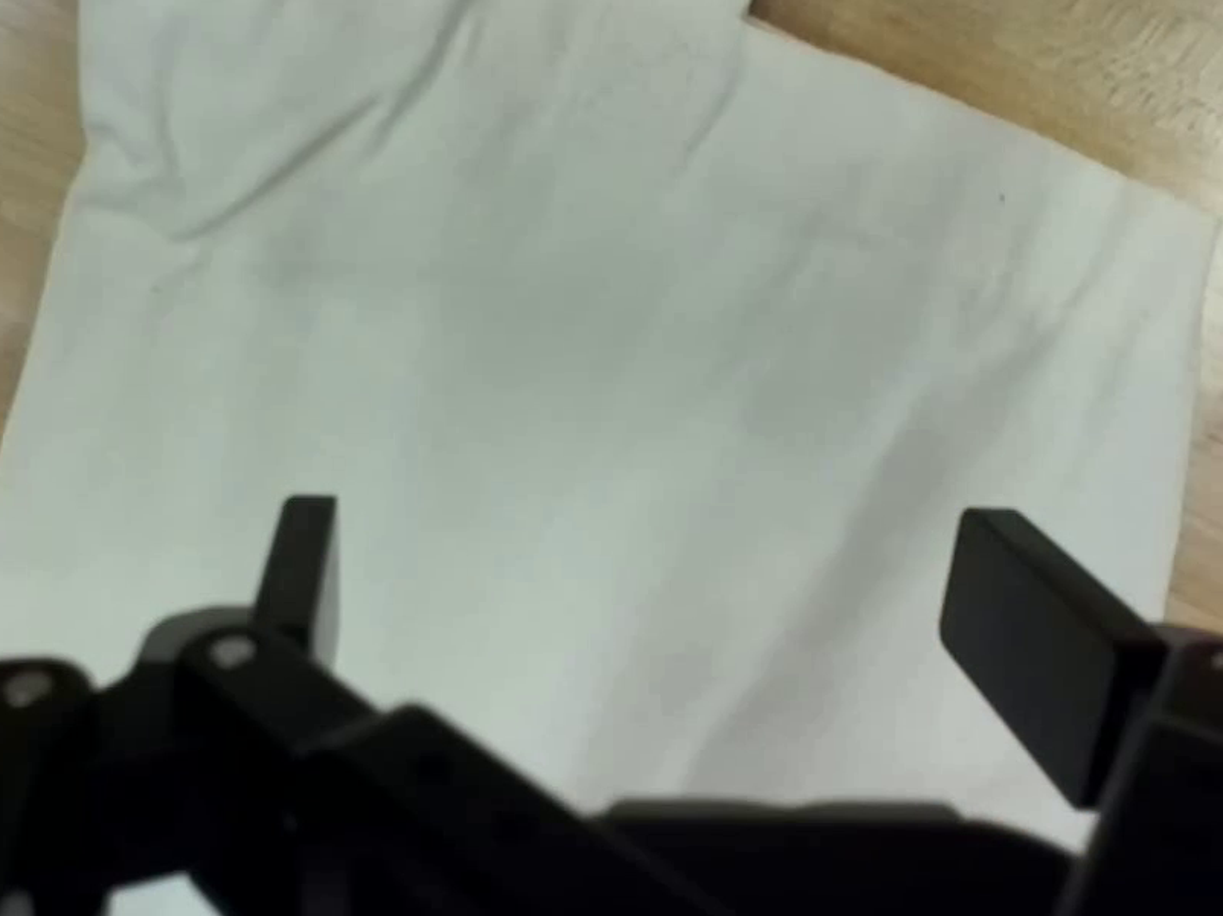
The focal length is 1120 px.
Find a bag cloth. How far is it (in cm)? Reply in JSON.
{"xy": [546, 270], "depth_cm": 22.0}
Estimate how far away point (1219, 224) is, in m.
0.192
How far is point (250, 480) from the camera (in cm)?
24.3
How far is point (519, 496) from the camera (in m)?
0.228
